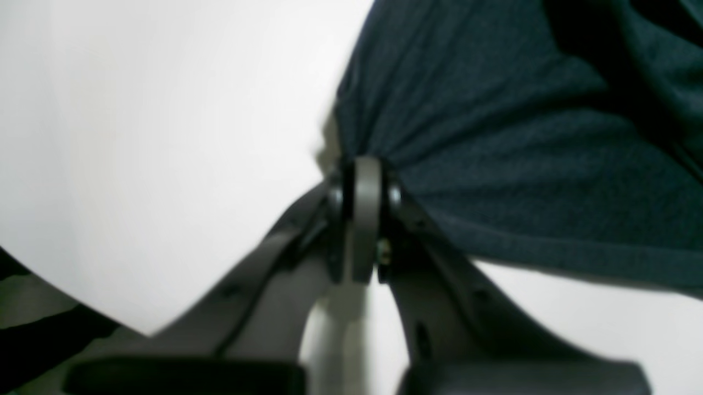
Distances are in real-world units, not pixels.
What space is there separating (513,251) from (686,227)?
3.07 inches

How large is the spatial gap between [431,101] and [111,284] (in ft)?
0.52

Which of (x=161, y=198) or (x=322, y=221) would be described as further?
(x=161, y=198)

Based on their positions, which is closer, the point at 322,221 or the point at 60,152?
the point at 322,221

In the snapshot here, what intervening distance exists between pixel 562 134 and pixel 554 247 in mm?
50

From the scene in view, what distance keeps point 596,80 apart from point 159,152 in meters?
0.19

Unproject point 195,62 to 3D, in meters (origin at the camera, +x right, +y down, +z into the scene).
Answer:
(-0.065, -0.056, 0.120)

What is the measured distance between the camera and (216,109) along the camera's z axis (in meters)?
0.12

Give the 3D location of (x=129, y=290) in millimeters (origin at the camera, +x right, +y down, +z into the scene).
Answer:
(-97, 38, 126)

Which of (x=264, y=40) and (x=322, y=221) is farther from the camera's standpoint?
(x=264, y=40)

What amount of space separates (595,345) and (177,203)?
19.1cm

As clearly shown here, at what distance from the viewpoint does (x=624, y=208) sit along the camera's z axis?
5.15 inches

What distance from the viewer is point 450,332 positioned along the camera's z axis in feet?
0.21

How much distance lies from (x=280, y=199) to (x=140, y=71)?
0.08 m

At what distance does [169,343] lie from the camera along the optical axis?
49 millimetres

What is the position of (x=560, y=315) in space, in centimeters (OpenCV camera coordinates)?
(8.9, 5.0, 13.0)

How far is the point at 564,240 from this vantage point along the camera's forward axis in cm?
13.1

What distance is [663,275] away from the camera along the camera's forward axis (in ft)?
0.42

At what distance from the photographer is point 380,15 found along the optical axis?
0.12 meters

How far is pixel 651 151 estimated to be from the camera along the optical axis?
131 mm

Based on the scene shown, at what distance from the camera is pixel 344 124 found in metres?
0.12
